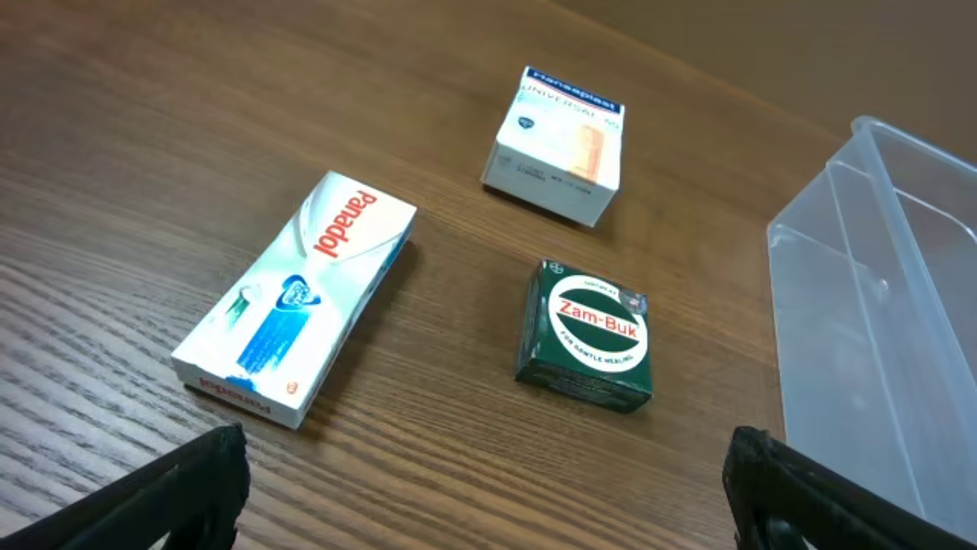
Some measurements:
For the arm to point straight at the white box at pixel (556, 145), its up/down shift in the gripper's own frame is 0.011 metres up.
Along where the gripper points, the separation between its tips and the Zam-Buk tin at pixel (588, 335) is 0.131 metres.
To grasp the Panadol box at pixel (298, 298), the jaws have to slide left.
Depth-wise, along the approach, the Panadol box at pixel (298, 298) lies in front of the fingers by 0.105 metres.
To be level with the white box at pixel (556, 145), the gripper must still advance 0.233 metres.
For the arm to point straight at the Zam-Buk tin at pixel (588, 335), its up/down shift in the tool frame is 0.058 metres down.
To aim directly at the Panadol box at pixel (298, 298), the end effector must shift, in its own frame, down.
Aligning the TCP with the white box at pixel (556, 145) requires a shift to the right.
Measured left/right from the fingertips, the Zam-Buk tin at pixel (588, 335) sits 0.048 metres to the right.
